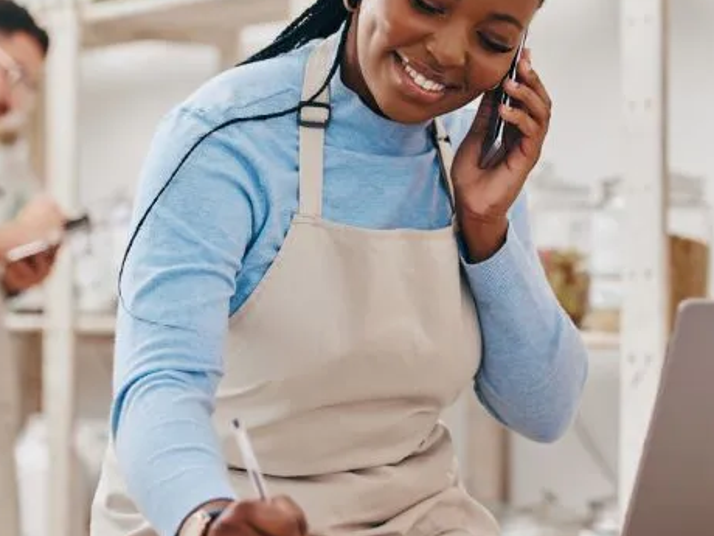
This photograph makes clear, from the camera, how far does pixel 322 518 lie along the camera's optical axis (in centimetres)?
160

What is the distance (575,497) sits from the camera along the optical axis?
11.0ft

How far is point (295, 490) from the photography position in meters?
1.61

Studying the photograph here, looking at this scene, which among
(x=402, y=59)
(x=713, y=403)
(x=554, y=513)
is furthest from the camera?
(x=554, y=513)

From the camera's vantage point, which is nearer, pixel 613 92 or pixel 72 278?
pixel 613 92

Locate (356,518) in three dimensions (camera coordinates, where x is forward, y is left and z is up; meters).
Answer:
(1.62, 0.00, -0.22)

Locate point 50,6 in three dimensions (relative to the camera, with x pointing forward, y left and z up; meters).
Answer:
(3.99, 0.67, 0.57)

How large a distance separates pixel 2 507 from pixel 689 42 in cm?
157

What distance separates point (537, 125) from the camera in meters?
1.64

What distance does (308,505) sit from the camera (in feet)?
5.26

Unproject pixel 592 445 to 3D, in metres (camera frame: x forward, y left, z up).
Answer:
(3.32, -0.42, -0.32)

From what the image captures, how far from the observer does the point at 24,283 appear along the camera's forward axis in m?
3.57

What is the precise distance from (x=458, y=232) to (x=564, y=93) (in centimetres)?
176

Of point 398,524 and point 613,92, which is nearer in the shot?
point 398,524

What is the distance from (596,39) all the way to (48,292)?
136 centimetres

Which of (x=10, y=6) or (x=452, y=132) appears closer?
(x=452, y=132)

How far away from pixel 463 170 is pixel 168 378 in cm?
38

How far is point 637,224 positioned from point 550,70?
721 mm

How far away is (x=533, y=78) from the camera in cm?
164

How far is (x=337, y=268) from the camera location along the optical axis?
1.61m

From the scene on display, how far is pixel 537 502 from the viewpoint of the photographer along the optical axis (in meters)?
3.40

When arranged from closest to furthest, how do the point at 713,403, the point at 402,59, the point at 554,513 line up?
1. the point at 713,403
2. the point at 402,59
3. the point at 554,513

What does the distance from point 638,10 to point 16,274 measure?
4.68ft
